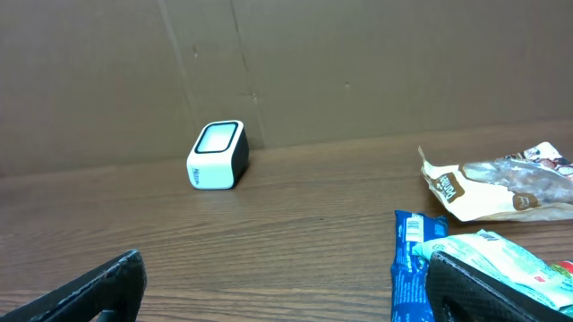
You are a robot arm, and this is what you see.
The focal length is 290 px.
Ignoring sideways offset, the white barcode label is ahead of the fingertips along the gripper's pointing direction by 19 centimeters.
